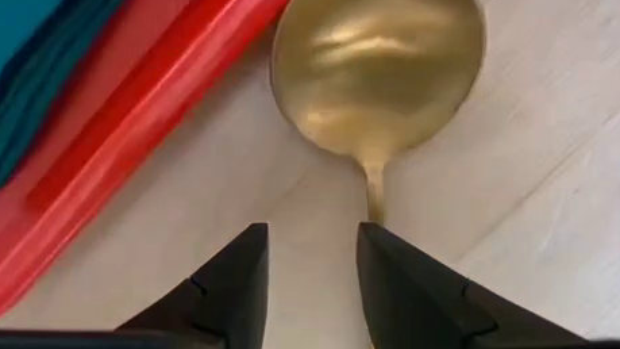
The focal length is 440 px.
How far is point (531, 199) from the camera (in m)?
0.12
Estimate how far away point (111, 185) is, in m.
0.11
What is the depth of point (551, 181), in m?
0.12
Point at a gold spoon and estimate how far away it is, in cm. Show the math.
Pixel: (376, 46)
Opposite edges: (286, 8), (451, 117)
Size in the image = √((451 - 286)² + (117 - 8)²) = 198 px
True size ≈ 4.8 cm
Distance = focal length × true size / size in the image = 440 × 4.8 / 198 = 10.7 cm
